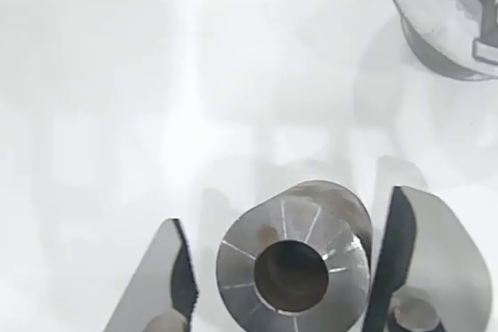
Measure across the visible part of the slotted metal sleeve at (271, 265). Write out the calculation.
Real size ≈ 3.7 cm
Edges: (216, 265), (369, 265)
Size in the image = 369 - 216 = 153 px
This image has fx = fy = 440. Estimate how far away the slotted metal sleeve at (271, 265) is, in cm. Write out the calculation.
Distance = focal length * real size / size in the image = 440 * 3.7 / 153 = 10.6 cm
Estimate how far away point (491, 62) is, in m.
0.08
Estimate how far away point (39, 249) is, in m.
0.18
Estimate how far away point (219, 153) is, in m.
0.16
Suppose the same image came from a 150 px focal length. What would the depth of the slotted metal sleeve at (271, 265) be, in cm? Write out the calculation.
Distance = focal length * real size / size in the image = 150 * 3.7 / 153 = 3.6 cm
